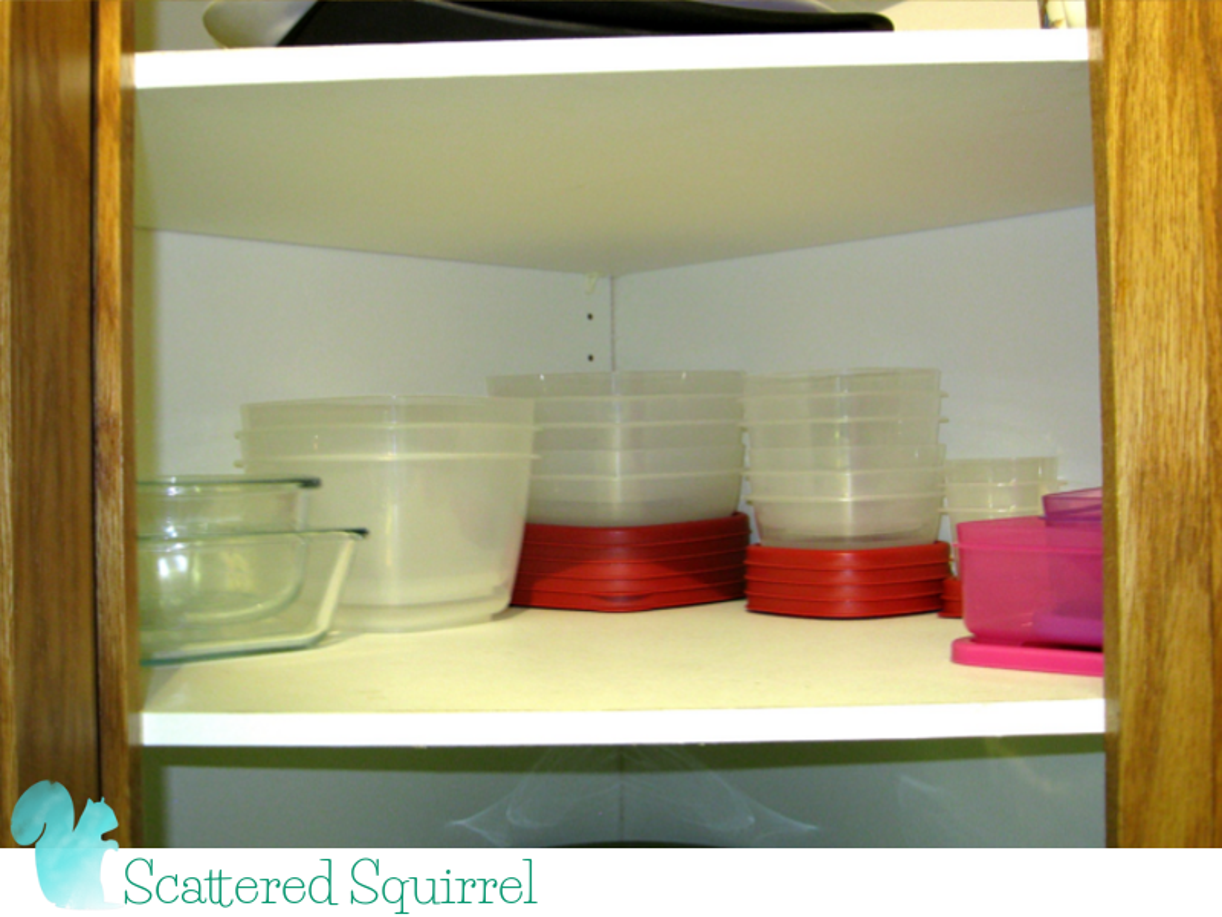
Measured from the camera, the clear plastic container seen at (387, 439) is 110 cm away.
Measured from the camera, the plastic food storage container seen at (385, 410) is 111 cm away.
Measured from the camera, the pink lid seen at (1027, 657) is 98 cm away.
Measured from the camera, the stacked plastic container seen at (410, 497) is 111 cm away.
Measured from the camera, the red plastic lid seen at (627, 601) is 122 cm away.
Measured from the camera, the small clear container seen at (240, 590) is 106 cm away.
